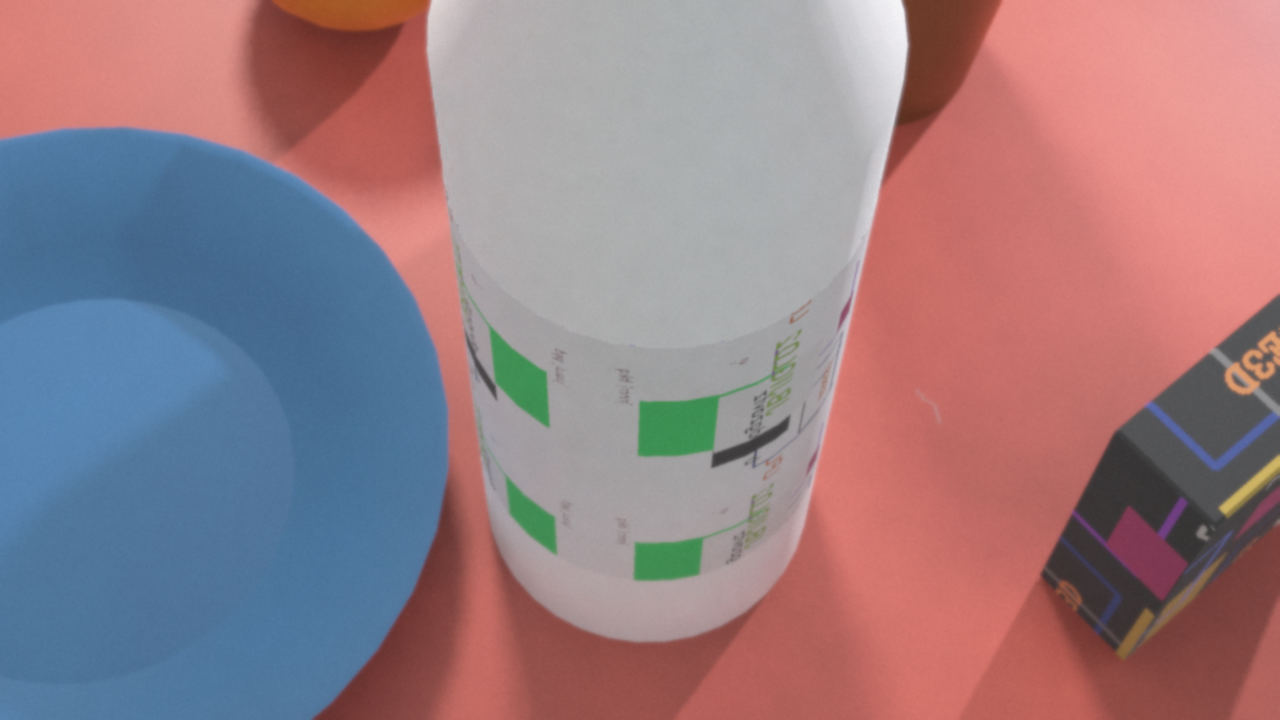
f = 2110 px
1. Give the depth of point (x=336, y=547) relative to the camera. Report lengths in mm. Just the number.
480
2. I want to know how far point (x=572, y=173) is from point (x=1031, y=77). Report lengths in mm. Just the number.
271
3. Camera distance of point (x=1031, y=77)? Report lengths in mm. Just the number.
553
4. From where this photo was taken, how far away is point (x=888, y=386)? Report lengths in mm. Just the number.
513
5. How far from point (x=436, y=15) is point (x=336, y=547)? Report lengths in mm. Just the number.
183
6. How far does the camera sit from point (x=572, y=173)? Report lengths in mm. Just the number.
312
